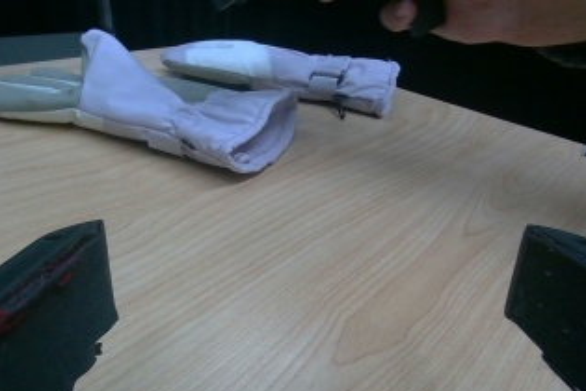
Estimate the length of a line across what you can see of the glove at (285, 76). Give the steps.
True size ~ 23.6 cm
Endpoints: (162, 59), (392, 92)
Size in the image = sqrt((392 - 162)**2 + (92 - 59)**2) = 232 px
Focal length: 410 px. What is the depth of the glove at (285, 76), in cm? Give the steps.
Distance from the camera = focal length * true size / size in the image = 410 * 23.6 / 232 = 41.7 cm
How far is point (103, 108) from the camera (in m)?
0.284
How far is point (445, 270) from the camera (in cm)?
20.9
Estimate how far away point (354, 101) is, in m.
0.385
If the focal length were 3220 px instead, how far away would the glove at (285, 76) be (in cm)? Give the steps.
Distance from the camera = focal length * true size / size in the image = 3220 * 23.6 / 232 = 327.6 cm
